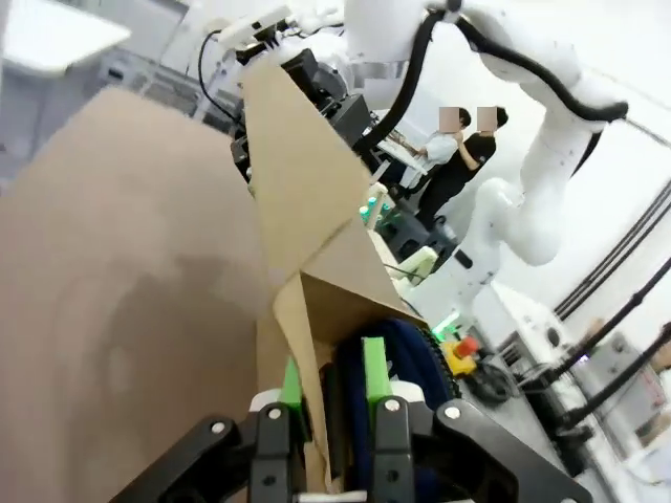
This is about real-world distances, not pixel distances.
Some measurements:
Calculate the distance from the point at (192, 379) to the point at (543, 320). No need to be exact. Say it as you would aloud.
Answer: one hundred thirty-five centimetres
If I drew a straight line from the point at (448, 221) to the point at (20, 362), how long would it be? No need to be exact. Say it as you would aloud.
Answer: three hundred forty-six centimetres
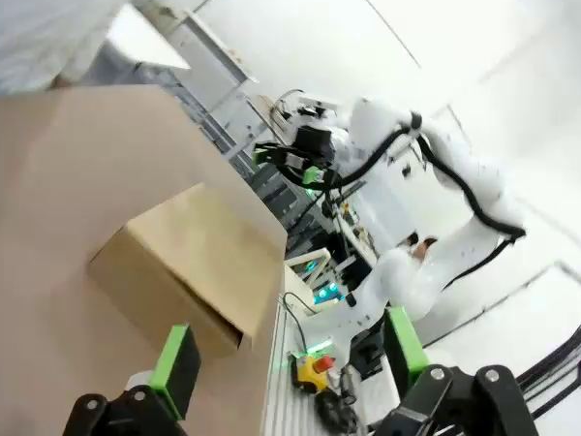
Calculate the distance from the point at (466, 86) to the point at (217, 289). No need to be exact. Say it as you would aloud.
Answer: four hundred nineteen centimetres
If I drew a straight line from the point at (535, 389) to the point at (416, 70), how long would it be? No need to be exact. Say it as you would aloud.
Answer: three hundred forty centimetres
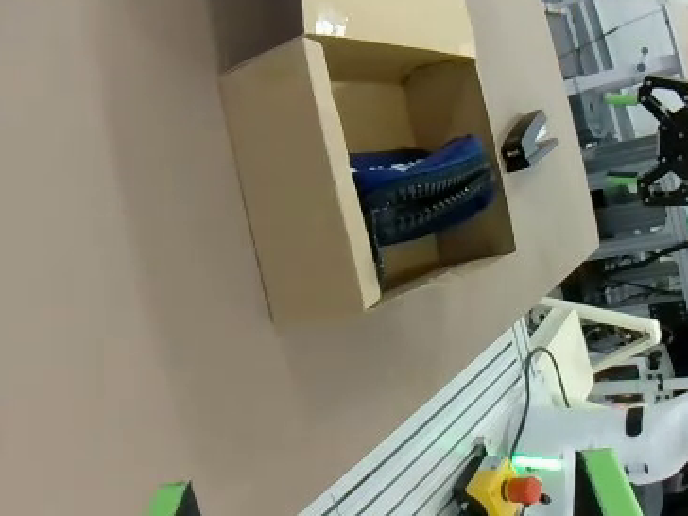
Calculate the distance from the point at (486, 465) to the point at (603, 193). No need to be exact. Say it as you would aloud.
Answer: two hundred twenty-four centimetres
If I drew a straight line from the point at (416, 333) to the point at (456, 443), how long would it be? No need to be exact. Say it as you would aloud.
Answer: thirty-four centimetres
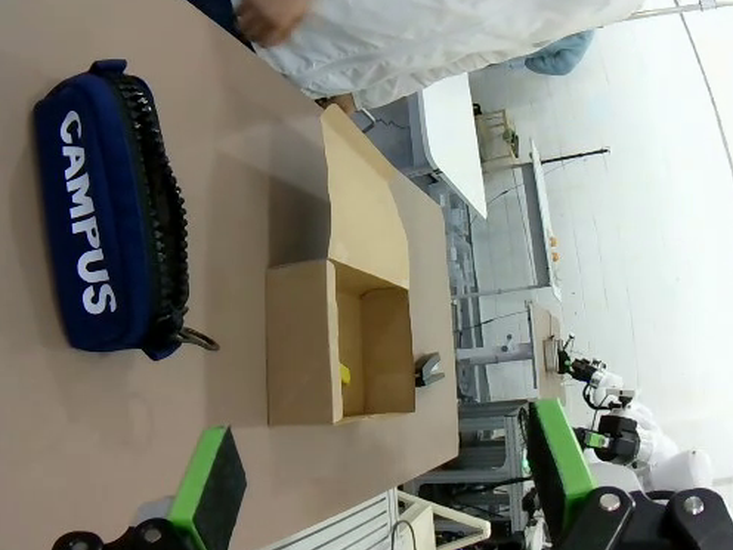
Calculate the distance from the point at (297, 408) to the point at (268, 280). No need to be exact. Say it as you would aloud.
Answer: fifteen centimetres
If I drew a straight line from the point at (65, 73) to the point at (599, 300), how long would it be? No need to be exact. Say it as you would aloud.
Answer: four hundred twelve centimetres
